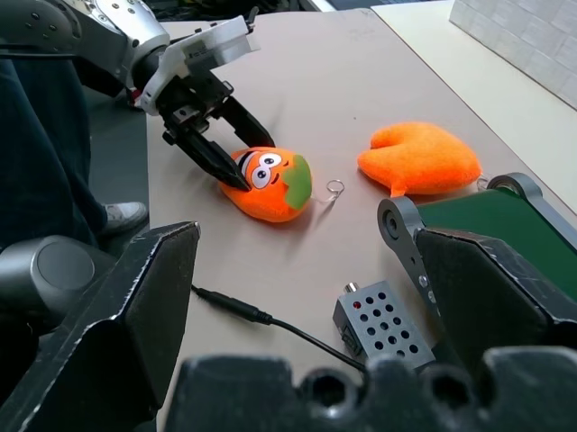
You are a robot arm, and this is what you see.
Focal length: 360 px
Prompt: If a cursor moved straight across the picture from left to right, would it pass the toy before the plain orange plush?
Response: yes

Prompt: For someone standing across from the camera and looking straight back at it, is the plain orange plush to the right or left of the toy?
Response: left

